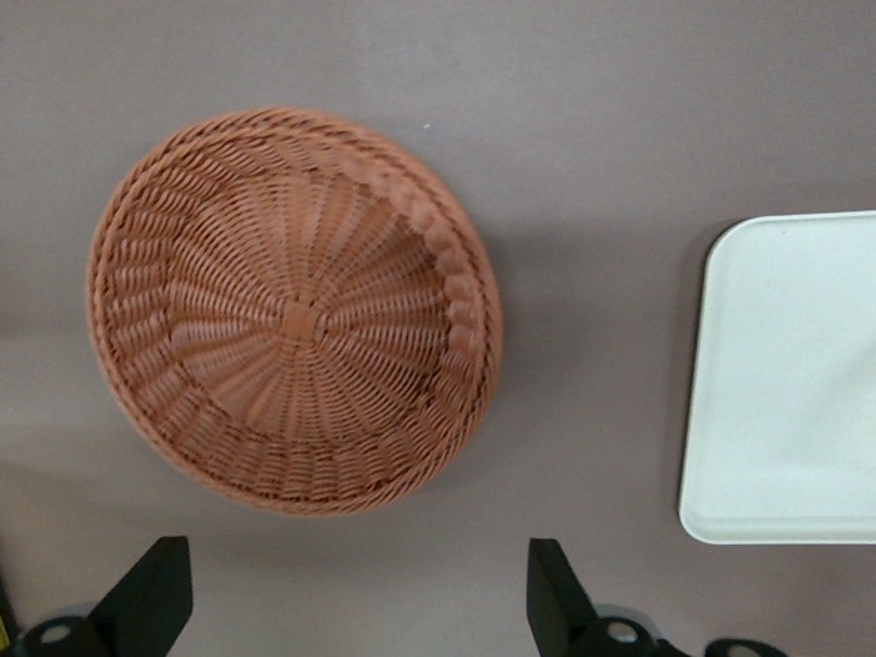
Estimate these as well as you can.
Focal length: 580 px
(1) how far left right up down to get on the empty basket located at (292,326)
(a) right 73 mm, down 34 mm
(b) left 73 mm, down 34 mm
(c) left 73 mm, up 34 mm
(d) right 73 mm, up 34 mm
Solution: c
(2) Distance, please: fingertips to the tray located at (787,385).
(a) 192 mm
(b) 91 mm
(c) 404 mm
Solution: c
(3) Ignoring left-right and up-down, how far ahead of the fingers along the tool axis is the empty basket?
(a) 598 mm
(b) 284 mm
(c) 135 mm
Solution: b
